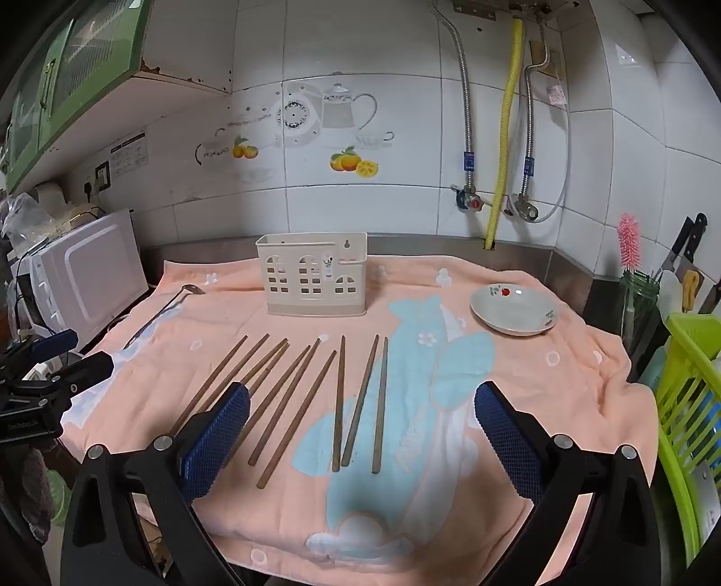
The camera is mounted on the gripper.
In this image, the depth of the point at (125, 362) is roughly 37.1 centimeters.
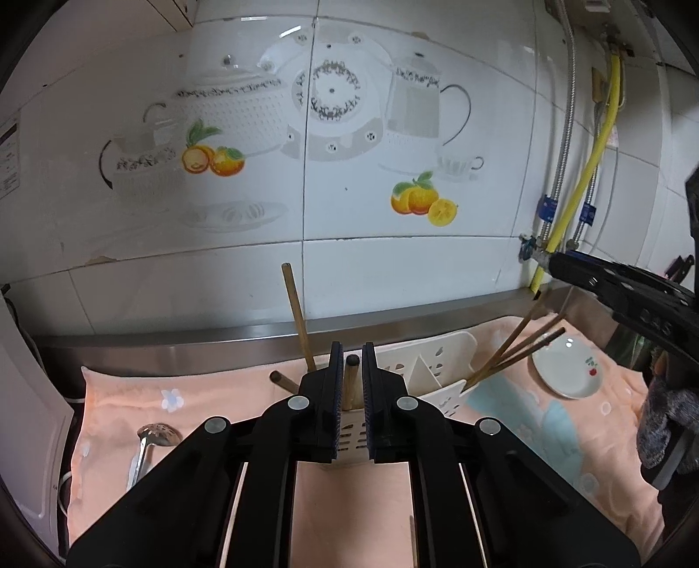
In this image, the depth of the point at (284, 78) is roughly 19.5 centimeters.
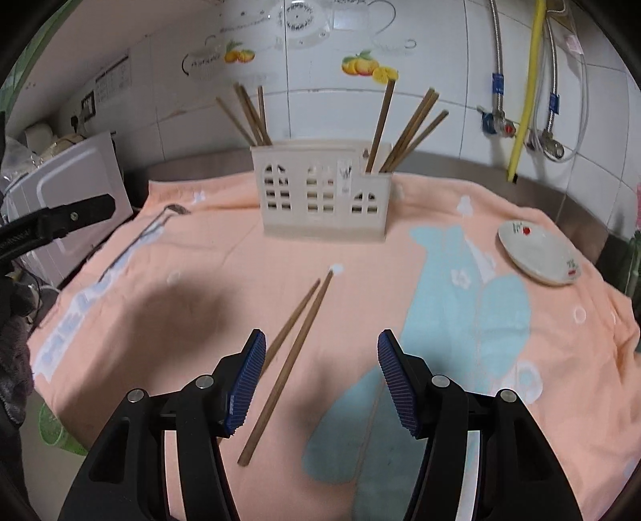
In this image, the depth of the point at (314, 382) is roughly 20.0 centimeters.
